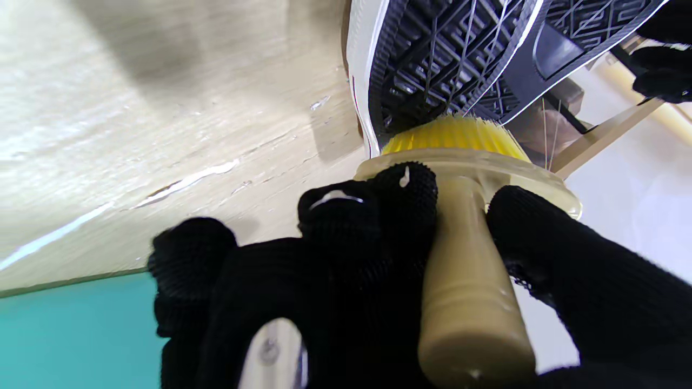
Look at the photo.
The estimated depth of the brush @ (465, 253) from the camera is 6.6cm.
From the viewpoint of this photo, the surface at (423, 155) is 10.4cm away.
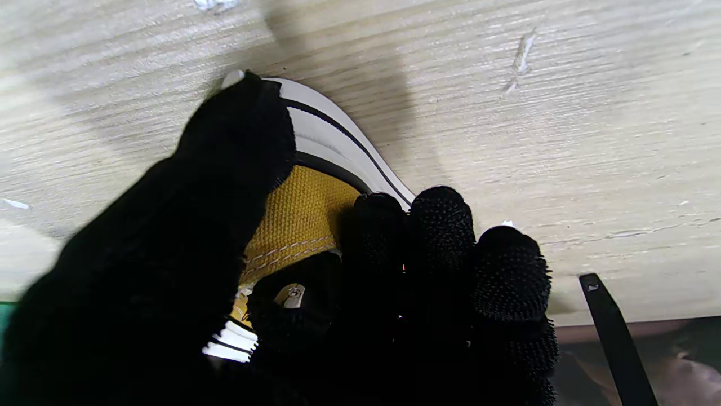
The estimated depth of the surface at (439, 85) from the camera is 10.4cm.
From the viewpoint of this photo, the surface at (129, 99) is 10.7cm away.
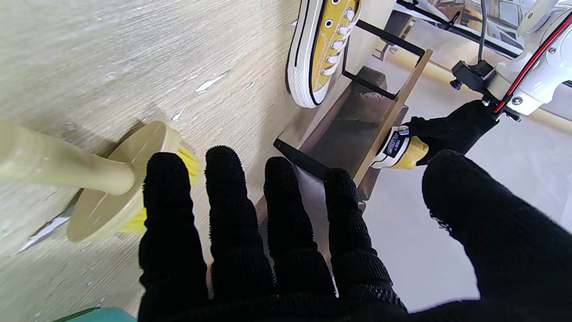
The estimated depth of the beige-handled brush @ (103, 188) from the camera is 13.3cm.
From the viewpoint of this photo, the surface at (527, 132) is 79.1cm away.
